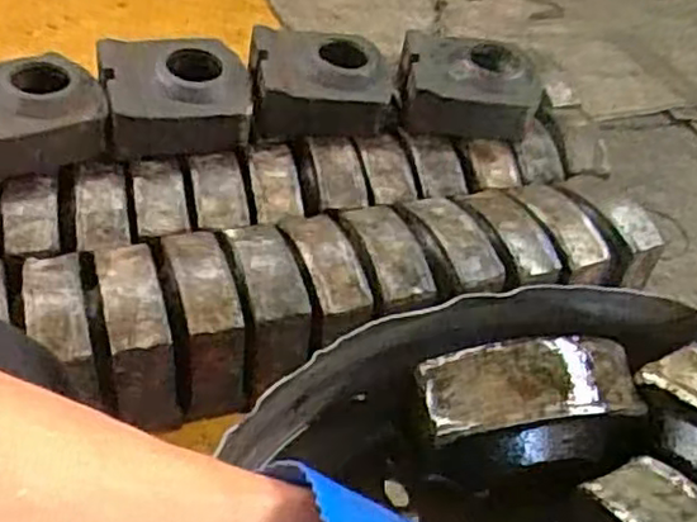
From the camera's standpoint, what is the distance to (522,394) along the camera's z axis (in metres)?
0.537

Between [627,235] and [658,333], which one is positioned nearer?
[658,333]

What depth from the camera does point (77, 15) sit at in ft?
5.767

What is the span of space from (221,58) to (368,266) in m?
0.374

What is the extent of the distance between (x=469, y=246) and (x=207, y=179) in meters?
0.344

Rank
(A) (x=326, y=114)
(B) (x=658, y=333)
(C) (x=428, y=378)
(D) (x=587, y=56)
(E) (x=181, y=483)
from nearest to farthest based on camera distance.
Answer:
(E) (x=181, y=483) → (C) (x=428, y=378) → (B) (x=658, y=333) → (A) (x=326, y=114) → (D) (x=587, y=56)

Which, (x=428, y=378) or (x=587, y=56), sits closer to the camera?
(x=428, y=378)

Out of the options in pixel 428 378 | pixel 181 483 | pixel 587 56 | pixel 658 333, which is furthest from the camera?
pixel 587 56

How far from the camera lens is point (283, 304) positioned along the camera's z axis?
0.912m

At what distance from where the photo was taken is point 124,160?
1.057 m

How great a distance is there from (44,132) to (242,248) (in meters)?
0.292

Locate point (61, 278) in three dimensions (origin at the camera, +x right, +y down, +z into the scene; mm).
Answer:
(-321, 19, 907)

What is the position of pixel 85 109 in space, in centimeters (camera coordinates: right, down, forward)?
(-33.2, -19.1, 103.0)

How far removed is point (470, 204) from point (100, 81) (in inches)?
20.02

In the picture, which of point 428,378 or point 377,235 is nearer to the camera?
point 428,378

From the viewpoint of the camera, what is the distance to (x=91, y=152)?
1.042 meters

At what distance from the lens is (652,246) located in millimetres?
1067

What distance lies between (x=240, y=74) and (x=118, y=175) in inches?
8.74

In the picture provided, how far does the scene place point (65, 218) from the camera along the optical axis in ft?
3.262

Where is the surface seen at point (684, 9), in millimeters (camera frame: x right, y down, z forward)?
(788, -589, 1973)

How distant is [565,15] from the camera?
193.2 centimetres

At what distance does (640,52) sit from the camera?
1820 millimetres

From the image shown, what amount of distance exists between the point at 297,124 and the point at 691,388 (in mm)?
700
